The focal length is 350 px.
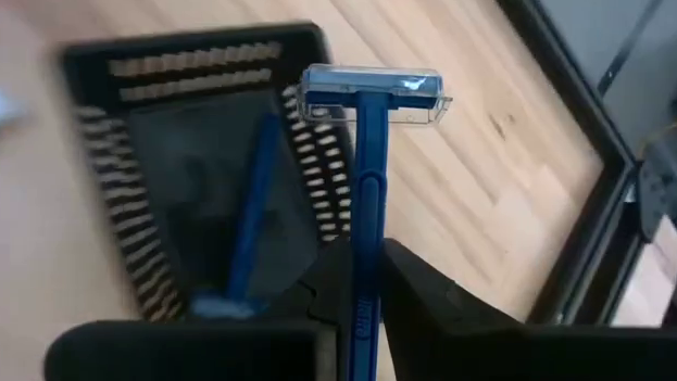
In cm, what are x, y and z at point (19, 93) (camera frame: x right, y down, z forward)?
(-15.4, -4.7, 16.8)

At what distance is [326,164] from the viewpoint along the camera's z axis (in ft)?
0.653

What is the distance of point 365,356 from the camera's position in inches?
3.83

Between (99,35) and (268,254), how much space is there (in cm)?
14.8

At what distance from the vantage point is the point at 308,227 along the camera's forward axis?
0.709 ft

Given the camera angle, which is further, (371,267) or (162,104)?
(162,104)

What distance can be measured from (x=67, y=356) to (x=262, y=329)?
20 mm

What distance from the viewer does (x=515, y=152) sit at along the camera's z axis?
0.309 m

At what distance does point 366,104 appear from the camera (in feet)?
0.318

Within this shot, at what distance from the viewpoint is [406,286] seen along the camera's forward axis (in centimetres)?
7.6

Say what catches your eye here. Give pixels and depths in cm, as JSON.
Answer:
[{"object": "blue razor", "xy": [366, 189], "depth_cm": 9.6}]

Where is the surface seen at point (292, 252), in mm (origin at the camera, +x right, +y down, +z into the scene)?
(-27, 37, 212)

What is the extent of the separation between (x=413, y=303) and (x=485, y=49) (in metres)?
0.289

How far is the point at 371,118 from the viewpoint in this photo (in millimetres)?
97

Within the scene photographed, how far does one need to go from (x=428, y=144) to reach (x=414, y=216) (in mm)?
56

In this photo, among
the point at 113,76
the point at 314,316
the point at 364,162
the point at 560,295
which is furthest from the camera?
the point at 560,295

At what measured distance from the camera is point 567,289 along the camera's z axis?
1.019 ft

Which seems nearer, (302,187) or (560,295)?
(302,187)
